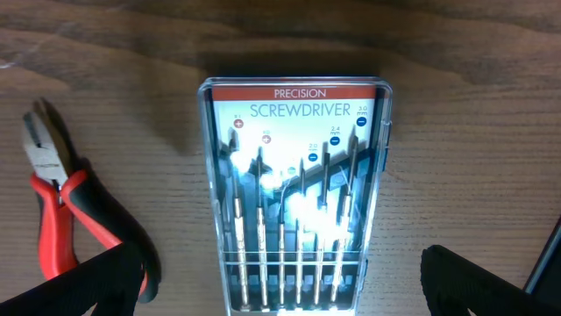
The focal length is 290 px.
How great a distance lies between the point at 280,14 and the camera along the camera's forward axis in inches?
4.11

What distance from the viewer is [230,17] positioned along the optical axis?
0.344 ft

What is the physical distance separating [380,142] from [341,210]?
0.119ft

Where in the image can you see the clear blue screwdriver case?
(298, 193)

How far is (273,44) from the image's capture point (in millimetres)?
109

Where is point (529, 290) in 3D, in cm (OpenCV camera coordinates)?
(14.5, 7.7, 16.5)

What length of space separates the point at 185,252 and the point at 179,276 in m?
0.02

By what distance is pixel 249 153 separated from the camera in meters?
0.12

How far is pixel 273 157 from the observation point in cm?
12.4

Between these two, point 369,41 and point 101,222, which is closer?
point 369,41

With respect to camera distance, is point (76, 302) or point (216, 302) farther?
point (216, 302)

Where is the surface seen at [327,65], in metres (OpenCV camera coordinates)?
(0.018, -0.037, 0.112)

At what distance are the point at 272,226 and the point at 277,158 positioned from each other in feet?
0.12

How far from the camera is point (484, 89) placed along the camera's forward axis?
0.12m

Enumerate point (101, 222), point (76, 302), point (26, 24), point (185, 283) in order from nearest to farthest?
point (76, 302), point (26, 24), point (101, 222), point (185, 283)

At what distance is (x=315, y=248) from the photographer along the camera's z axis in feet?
0.47

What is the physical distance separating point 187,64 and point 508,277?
8.09 inches

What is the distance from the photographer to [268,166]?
0.12 metres
